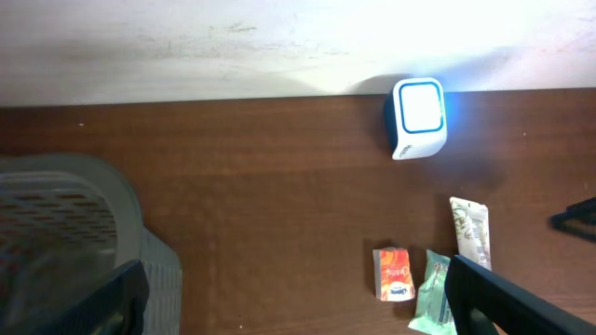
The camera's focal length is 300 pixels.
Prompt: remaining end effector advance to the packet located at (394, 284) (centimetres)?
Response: Roughly 26 cm.

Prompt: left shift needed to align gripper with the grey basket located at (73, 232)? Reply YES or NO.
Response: YES.

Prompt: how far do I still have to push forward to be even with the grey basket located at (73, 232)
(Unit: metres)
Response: Roughly 0.24 m.

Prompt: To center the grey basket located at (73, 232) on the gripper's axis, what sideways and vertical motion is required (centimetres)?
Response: Left by 30 cm and down by 18 cm.

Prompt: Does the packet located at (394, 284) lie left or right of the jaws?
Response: Right.

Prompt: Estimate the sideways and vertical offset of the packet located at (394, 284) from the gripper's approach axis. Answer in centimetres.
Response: Right by 15 cm and down by 29 cm.

